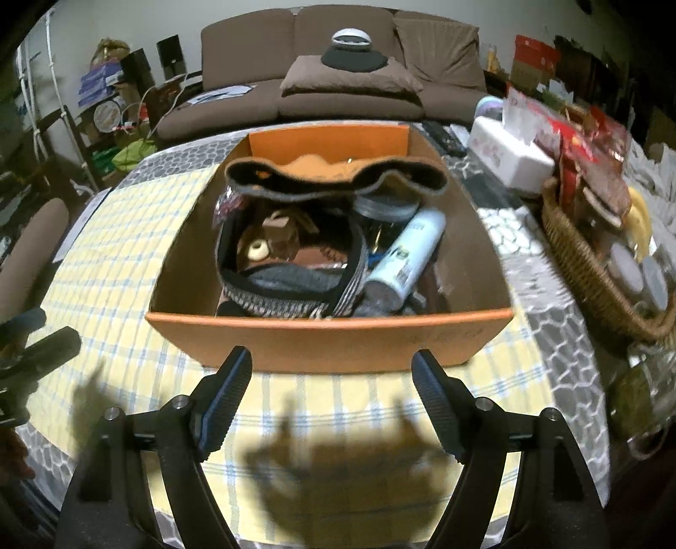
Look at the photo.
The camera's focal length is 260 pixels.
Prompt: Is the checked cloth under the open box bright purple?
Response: No, the checked cloth is pale yellow with bluish lines.

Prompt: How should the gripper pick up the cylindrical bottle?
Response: Grip gently around its middle and lift slowly.

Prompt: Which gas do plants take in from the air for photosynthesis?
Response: Carbon dioxide

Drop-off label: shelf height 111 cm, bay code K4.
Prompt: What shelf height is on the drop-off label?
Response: 111 cm

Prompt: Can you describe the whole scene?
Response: An open box holding a fabric bag and various items sits on a cloth-covered table in a living room. A wicker basket full of items is off to the right, and a sofa with cushions stands behind the table. The dark jaws of a gripper reach in from the bottom of the view.

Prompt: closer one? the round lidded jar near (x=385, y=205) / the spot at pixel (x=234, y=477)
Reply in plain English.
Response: The spot at pixel (x=234, y=477), it seems.

